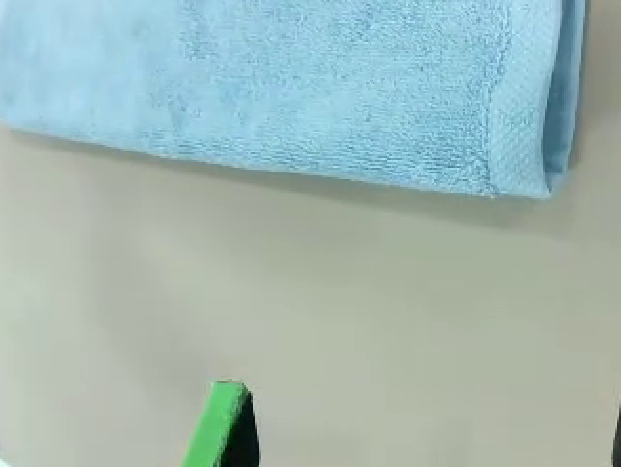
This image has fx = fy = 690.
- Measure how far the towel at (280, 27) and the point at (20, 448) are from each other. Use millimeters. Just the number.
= 426
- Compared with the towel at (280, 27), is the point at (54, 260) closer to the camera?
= No
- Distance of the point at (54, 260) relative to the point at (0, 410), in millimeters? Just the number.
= 191
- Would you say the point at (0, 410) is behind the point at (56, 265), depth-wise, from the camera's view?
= Yes
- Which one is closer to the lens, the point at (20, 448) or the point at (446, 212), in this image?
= point at (446, 212)
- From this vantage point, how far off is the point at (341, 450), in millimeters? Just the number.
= 330
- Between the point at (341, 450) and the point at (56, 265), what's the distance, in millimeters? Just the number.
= 220
